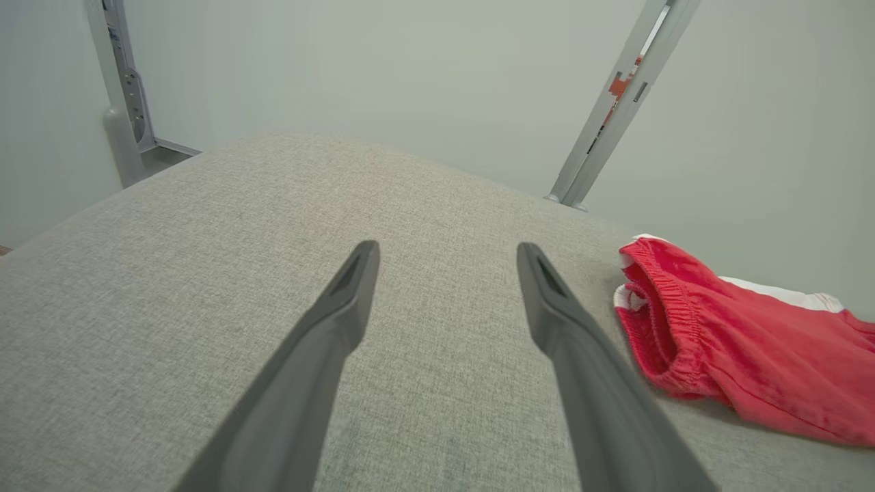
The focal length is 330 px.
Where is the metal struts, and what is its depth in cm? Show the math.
Location: (618, 102)
Endpoints: (604, 89), (639, 108)
Apparent size = √((639 − 604)² + (108 − 89)²) = 40 px
Real size ≈ 7.4 cm
Distance = focal length × real size / apparent size = 330 × 7.4 / 40 = 61.0 cm
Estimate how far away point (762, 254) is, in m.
0.708
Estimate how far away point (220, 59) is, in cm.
67.9
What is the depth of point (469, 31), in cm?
58.5
